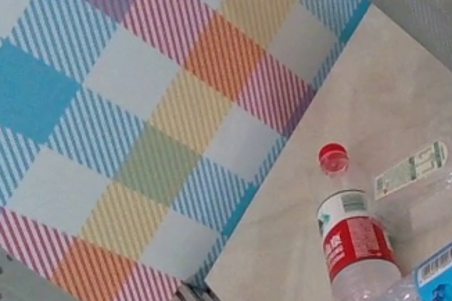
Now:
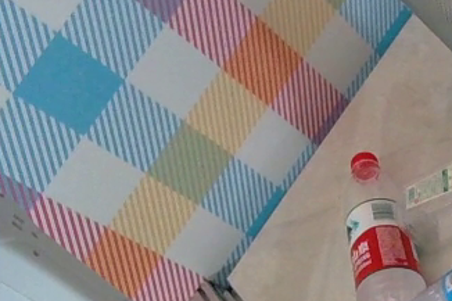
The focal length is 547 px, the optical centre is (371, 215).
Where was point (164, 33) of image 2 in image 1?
[118, 34]
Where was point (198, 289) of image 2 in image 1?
[176, 292]
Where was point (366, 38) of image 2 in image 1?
[329, 26]
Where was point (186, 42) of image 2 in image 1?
[142, 41]
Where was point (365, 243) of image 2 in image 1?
[337, 236]
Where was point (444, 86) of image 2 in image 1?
[409, 71]
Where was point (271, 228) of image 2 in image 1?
[245, 226]
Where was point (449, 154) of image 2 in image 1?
[417, 141]
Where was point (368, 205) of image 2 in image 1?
[338, 198]
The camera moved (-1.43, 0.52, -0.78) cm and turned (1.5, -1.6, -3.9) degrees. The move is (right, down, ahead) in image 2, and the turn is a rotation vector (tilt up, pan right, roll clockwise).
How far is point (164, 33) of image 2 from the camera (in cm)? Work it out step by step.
In image 1: (118, 34)
Lens distortion: small
Corrected for the turn = (118, 34) rotated by (-1.5, 1.6, 3.9) degrees = (150, 36)
Shift in x = 150 - 164 = -14 px
Pixels from centre = 150 - 371 = -221 px
Depth = (focal length * move right - pixels from centre * move ahead) / shift = (547 * (-1.43) - (-221) * (-0.78)) / (-14) = (-782.21 - 172.38) / (-14) = -954.59 / (-14) = 68.2 cm
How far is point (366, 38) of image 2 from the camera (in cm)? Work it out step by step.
In image 1: (329, 26)
Lens distortion: small
Corrected for the turn = (329, 26) rotated by (-1.5, 1.6, 3.9) degrees = (357, 40)
Shift in x = 357 - 366 = -9 px, too small to triangulate
Depth by eye ≈ 84.4 cm
